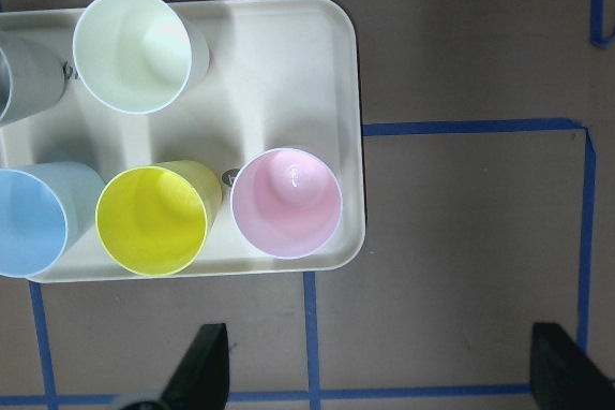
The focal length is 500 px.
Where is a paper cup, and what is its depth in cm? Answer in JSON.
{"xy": [155, 214], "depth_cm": 39.6}
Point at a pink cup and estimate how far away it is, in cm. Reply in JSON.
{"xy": [286, 198], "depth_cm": 41.9}
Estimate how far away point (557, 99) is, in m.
0.41
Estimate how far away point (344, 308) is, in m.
0.44
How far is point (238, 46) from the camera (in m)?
0.40
